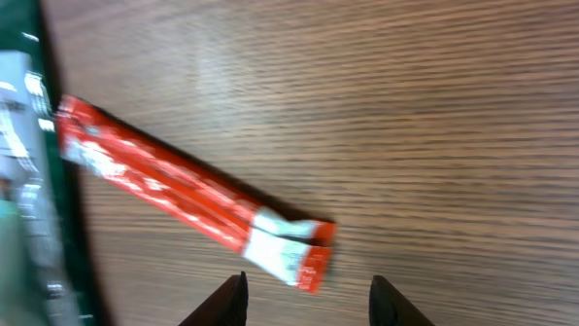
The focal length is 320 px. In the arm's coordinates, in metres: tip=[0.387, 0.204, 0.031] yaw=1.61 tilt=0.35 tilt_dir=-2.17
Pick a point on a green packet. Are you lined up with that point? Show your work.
Green packet: pixel (40, 174)
Going straight down, the gripper lands at: (335, 236)
Error right in the image ≈ -0.156 m
Error up in the image ≈ 0.019 m
Image right, in the arm's axes = (cos(yaw), sin(yaw)) = (cos(1.61), sin(1.61)) = (-0.039, 0.999)
Image up, in the arm's axes = (-sin(yaw), cos(yaw)) = (-0.999, -0.039)
Move = error right · image right + error up · image up = -0.156 · (-0.039, 0.999) + 0.019 · (-0.999, -0.039) = (-0.013, -0.157) m
New position = tip + move = (0.387, 0.204) + (-0.013, -0.157) = (0.374, 0.047) m
Length of the move = √((-0.013)² + (-0.157)²) = 0.158 m
Lined up (within 0.02 m)? 0.158 ≥ 0.02, so no
